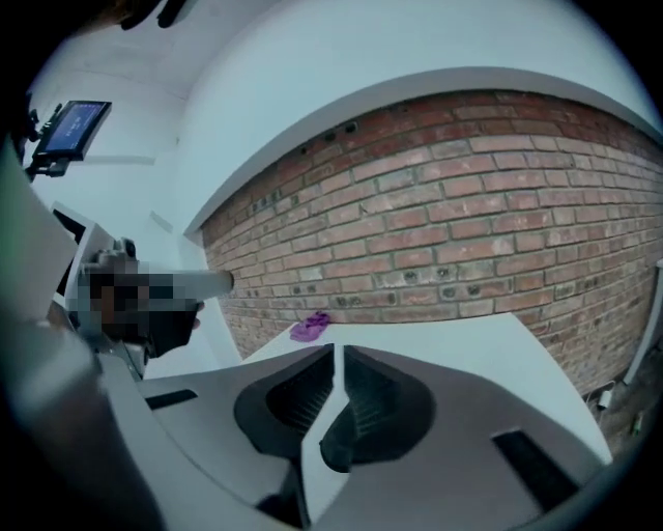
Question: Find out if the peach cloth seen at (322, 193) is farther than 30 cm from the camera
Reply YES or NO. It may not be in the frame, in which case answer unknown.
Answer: unknown

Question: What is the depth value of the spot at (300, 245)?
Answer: About 58.2 cm

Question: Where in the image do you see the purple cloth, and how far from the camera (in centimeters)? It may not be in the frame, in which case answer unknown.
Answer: (309, 329), 52.5 cm

